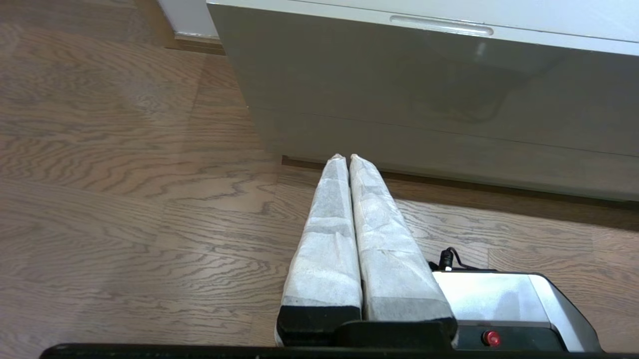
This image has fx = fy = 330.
Prompt: Please tell me the depth of point (597, 43) as seen from the camera.
Response: 38.0 cm

Prompt: Please tell me the depth of point (235, 319) as seen from the camera.
Response: 86.7 cm

Prompt: Please tell me the depth of point (234, 324) as seen from the camera.
Response: 86.4 cm

Prompt: Please tell me the depth of point (477, 160) as seen from the camera.
Response: 74.2 cm

